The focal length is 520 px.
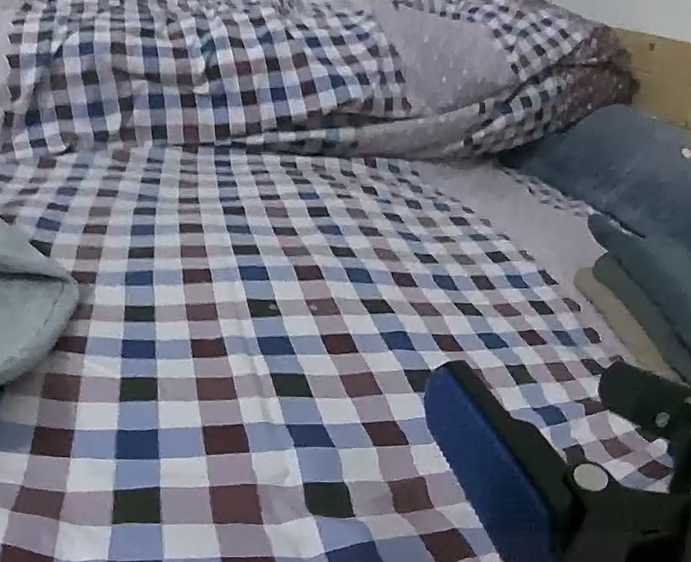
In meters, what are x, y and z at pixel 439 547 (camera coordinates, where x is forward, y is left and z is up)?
(0.242, -0.055, -0.134)

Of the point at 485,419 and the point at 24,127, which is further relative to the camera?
the point at 24,127

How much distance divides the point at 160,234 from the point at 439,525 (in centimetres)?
38.9

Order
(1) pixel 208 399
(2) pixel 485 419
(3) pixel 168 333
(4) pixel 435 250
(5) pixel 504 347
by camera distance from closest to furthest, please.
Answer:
(2) pixel 485 419
(1) pixel 208 399
(3) pixel 168 333
(5) pixel 504 347
(4) pixel 435 250

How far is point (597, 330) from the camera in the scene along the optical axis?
52.5cm

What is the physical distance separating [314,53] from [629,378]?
0.75 m

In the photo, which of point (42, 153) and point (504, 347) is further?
point (42, 153)

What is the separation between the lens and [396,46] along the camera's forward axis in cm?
86.1

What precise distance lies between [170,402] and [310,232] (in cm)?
30.1

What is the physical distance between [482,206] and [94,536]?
70.4cm

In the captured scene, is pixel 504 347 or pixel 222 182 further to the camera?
pixel 222 182

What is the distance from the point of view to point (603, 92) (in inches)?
41.27

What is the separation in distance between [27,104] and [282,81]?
15.53 inches

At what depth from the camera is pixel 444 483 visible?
0.29 meters

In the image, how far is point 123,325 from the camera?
369 millimetres

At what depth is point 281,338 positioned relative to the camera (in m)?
0.39

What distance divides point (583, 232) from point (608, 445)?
19.22 inches

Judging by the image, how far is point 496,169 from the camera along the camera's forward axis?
1057 mm

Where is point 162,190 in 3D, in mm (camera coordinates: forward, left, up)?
(608, 222, 109)

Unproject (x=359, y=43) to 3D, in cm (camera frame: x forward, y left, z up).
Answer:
(83.7, -4.0, 39.8)

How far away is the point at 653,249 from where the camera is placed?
0.51 meters

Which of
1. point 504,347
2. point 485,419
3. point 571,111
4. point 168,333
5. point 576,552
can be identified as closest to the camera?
point 576,552

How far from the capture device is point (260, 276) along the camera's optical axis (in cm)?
46.1
